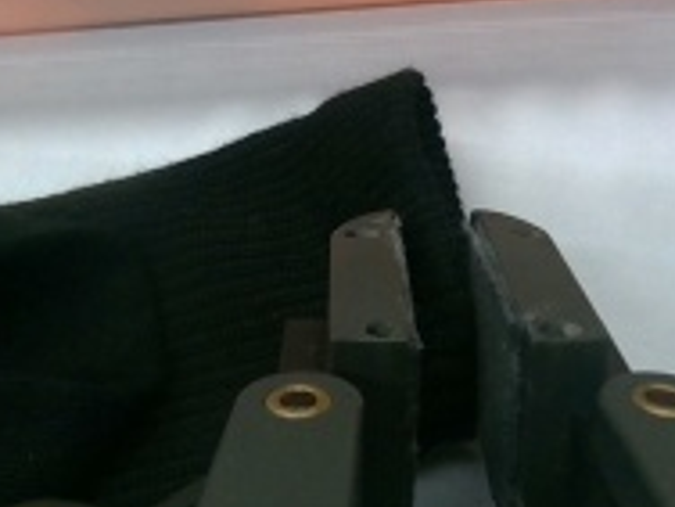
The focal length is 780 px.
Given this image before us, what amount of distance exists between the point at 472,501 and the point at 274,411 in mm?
44

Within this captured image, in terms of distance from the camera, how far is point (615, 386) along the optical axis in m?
0.070

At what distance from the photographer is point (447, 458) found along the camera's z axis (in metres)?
0.094

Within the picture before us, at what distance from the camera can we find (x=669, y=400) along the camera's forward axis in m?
0.068

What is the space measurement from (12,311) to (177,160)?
45 mm

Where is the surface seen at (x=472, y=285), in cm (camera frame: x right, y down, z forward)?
(1.7, 0.4, 9.6)

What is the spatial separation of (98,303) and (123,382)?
1.7cm

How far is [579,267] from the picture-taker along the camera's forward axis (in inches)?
4.87

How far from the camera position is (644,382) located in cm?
7.0

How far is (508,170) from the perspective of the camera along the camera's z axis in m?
0.138

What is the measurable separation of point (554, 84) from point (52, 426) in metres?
0.107

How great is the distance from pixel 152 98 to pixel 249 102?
0.89 inches

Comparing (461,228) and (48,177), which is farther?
(48,177)

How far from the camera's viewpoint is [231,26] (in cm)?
17.7

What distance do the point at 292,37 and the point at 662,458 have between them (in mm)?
132

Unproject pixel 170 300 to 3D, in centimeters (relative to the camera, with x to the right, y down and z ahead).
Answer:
(-2.5, 0.7, 11.8)

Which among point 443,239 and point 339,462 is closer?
point 339,462

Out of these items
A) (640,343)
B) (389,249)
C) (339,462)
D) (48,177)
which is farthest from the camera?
(48,177)

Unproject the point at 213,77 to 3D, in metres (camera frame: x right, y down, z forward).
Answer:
(-0.026, -0.038, 0.168)

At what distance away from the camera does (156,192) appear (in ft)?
0.453

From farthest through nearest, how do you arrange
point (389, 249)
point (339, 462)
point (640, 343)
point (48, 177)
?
point (48, 177), point (640, 343), point (389, 249), point (339, 462)

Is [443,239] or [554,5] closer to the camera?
[443,239]

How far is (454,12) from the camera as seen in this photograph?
16.6cm
